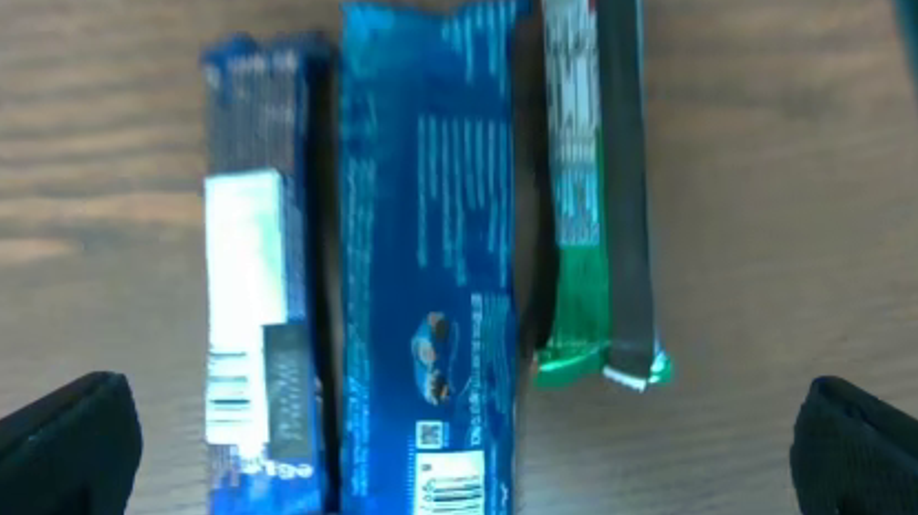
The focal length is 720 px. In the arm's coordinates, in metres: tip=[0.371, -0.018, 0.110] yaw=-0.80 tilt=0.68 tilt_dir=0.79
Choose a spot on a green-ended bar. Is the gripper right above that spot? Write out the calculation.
Green-ended bar: at (598, 162)
Where the gripper would land: (457, 377)
Offset right in the picture ≈ 0.038 m
Offset up in the picture ≈ 0.058 m
Picture right, in the arm's axes = (cos(yaw), sin(yaw)) = (cos(-0.80), sin(-0.80)) = (0.697, -0.717)
Picture up, in the arm's axes = (-sin(yaw), cos(yaw)) = (0.717, 0.697)
Move = offset right × picture right + offset up × picture up = 0.038 × (0.697, -0.717) + 0.058 × (0.717, 0.697) = (0.068, 0.013) m
New position = tip + move = (0.371, -0.018) + (0.068, 0.013) = (0.439, -0.005) m
Length of the move = √(0.068² + 0.013²) = 0.069 m
Lined up (within 0.02 m)? 0.069 ≥ 0.02, so no
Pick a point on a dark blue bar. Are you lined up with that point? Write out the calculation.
Dark blue bar: at (259, 272)
Where the gripper would land: (457, 377)
Offset right in the picture ≈ -0.054 m
Offset up in the picture ≈ 0.026 m
Picture right, in the arm's axes = (cos(yaw), sin(yaw)) = (cos(-0.80), sin(-0.80)) = (0.697, -0.717)
Picture up, in the arm's axes = (-sin(yaw), cos(yaw)) = (0.717, 0.697)
Move = offset right × picture right + offset up × picture up = -0.054 × (0.697, -0.717) + 0.026 × (0.717, 0.697) = (-0.019, 0.057) m
New position = tip + move = (0.371, -0.018) + (-0.019, 0.057) = (0.352, 0.039) m
Length of the move = √((-0.019)² + 0.057²) = 0.060 m
Lined up (within 0.02 m)? 0.060 ≥ 0.02, so no
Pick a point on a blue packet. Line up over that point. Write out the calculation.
Blue packet: at (425, 295)
Where the gripper would land: (457, 377)
Offset right in the picture ≈ -0.009 m
Offset up in the picture ≈ 0.020 m
Picture right, in the arm's axes = (cos(yaw), sin(yaw)) = (cos(-0.80), sin(-0.80)) = (0.697, -0.717)
Picture up, in the arm's axes = (-sin(yaw), cos(yaw)) = (0.717, 0.697)
Move = offset right × picture right + offset up × picture up = -0.009 × (0.697, -0.717) + 0.020 × (0.717, 0.697) = (0.008, 0.020) m
New position = tip + move = (0.371, -0.018) + (0.008, 0.020) = (0.379, 0.002) m
Length of the move = √(0.008² + 0.020²) = 0.022 m
Lined up before the move (within 0.02 m)? 0.022 ≥ 0.02, so no
